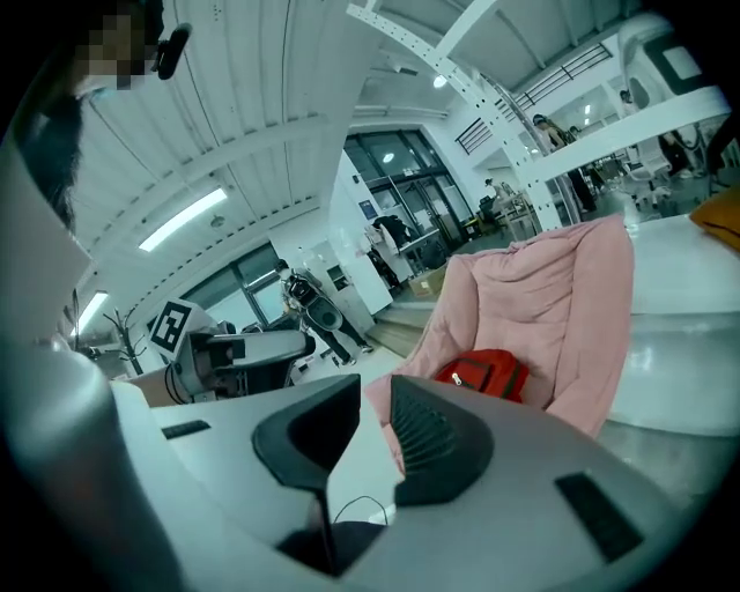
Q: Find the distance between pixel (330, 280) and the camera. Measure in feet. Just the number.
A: 9
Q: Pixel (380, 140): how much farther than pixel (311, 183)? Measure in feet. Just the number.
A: 5
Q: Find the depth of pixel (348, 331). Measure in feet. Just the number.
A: 8
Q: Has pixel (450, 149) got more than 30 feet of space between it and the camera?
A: no
